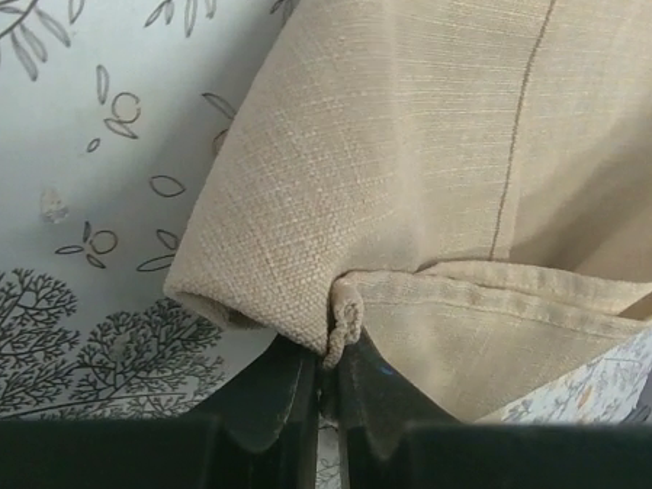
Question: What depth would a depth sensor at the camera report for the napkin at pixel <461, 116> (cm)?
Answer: 18.7

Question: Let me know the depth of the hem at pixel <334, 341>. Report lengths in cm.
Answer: 12.8

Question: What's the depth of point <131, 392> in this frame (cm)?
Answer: 14.0

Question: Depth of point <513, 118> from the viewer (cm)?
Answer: 21.1

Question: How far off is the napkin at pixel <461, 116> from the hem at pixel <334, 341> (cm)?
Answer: 9.7

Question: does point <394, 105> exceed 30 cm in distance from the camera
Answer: no

